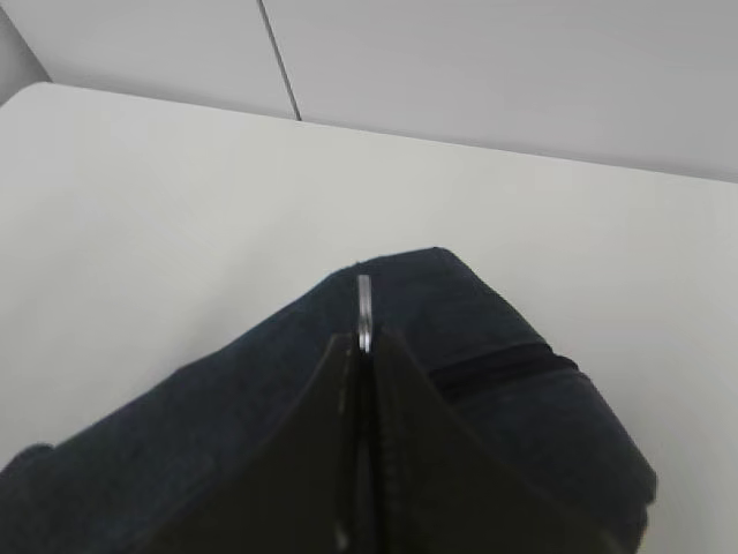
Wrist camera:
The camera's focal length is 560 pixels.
Q1. Estimate, in the real 3D scene, the distance from the point at (280,262) to the point at (114,92). Round it.
A1. ~0.39 m

Q2. how far the point at (17,279) from the point at (70,392)
Round it.
A2. ~0.16 m

Q3. What is the distance between the camera and the point at (679,356)? Round it.
A3. ~0.35 m

Q4. Where along the depth axis is the point at (596,81), counting from the camera? Round it.
A4. ~0.40 m

Q5. What's the z-distance of the point at (114,92) from the camera? Round it.
A5. ~0.70 m

